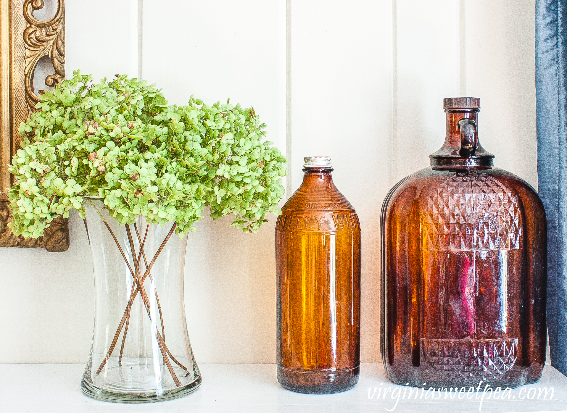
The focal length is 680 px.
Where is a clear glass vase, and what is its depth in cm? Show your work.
Location: (137, 312)
Edges: (98, 198), (145, 401)
Apparent size = sqrt((145 - 98)^2 + (401 - 198)^2) = 208 px
Actual size: about 20.9 cm
Depth = focal length * actual size / apparent size = 680 * 20.9 / 208 = 68.3 cm
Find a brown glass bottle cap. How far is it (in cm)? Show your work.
Location: (461, 102)
Edges: (443, 102), (479, 102)
Apparent size = 479 - 443 = 36 px
Actual size: about 3.9 cm
Depth = focal length * actual size / apparent size = 680 * 3.9 / 36 = 73.7 cm
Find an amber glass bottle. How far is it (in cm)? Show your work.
Location: (463, 268)
Edges: (461, 97), (465, 386)
Apparent size = sqrt((465 - 461)^2 + (386 - 97)^2) = 289 px
Actual size: about 29.9 cm
Depth = focal length * actual size / apparent size = 680 * 29.9 / 289 = 70.4 cm
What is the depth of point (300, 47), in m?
0.799
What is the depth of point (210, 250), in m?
0.794
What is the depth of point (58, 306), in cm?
79.5
